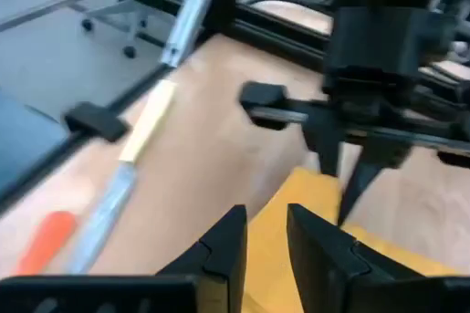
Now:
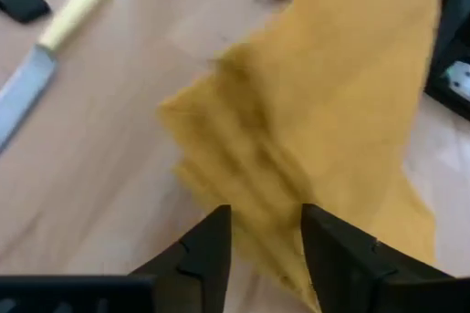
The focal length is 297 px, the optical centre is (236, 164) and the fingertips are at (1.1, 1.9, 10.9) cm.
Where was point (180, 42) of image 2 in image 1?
[228, 136]
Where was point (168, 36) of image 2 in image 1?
[219, 133]
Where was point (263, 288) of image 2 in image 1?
out of view
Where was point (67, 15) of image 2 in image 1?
[142, 134]
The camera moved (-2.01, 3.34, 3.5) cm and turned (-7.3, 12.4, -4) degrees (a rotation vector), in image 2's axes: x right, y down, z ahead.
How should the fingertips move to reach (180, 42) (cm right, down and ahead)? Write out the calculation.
Match in image 1: (228, 136)
Lens distortion: small
With the camera's turn undone = (228, 136) rotated by (7.3, -12.4, 4) degrees = (165, 93)
Parallax in y = 93 − 42 = 51 px
Pixels from centre = 93 − 164 = -71 px
Depth = (focal length × move down − pixels from centre × move ahead) / parallax = (297 × 3.34 − (-71) × 3.5) / 51 = (991.98 − (-248.5)) / 51 = 1240.48 / 51 = 24.3 cm
Right of the camera ≈ -4.7 cm
Down from the camera ≈ -10.1 cm
Offset = (right, down, depth) − fingertips = (-4.7, -10.1, 24.3) − (1.1, 1.9, 10.9) = (-5.8, -12.0, 13.4) cm
Would closing now pinch that exact spot? no
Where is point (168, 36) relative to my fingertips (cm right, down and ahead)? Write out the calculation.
Match in image 1: (219, 133)
Lens distortion: small
With the camera's turn undone = (219, 133) rotated by (7.3, -12.4, 4) degrees = (155, 88)
Parallax in y = 88 − 36 = 52 px
Pixels from centre = 88 − 164 = -76 px
Depth = (focal length × move down − pixels from centre × move ahead) / parallax = (297 × 3.34 − (-76) × 3.5) / 52 = (991.98 − (-266)) / 52 = 1257.98 / 52 = 24.2 cm
Right of the camera = (x − centre x) × depth / focal length = (168 − 236) × 24.2 / 297 = -5.5 cm
Down from the camera = (y − centre y) × depth / focal length = (36 − 164) × 24.2 / 297 = -10.4 cm
Offset = (right, down, depth) − fingertips = (-5.5, -10.4, 24.2) − (1.1, 1.9, 10.9) = (-6.6, -12.3, 13.3) cm
Would closing now pinch that exact spot? no
